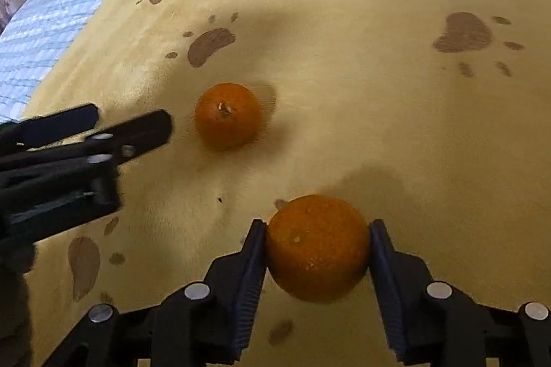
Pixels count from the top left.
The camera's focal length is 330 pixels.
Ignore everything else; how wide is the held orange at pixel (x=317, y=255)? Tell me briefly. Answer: 3.5 cm wide.
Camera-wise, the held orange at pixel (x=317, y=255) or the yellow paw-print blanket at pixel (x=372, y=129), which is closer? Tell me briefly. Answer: The held orange.
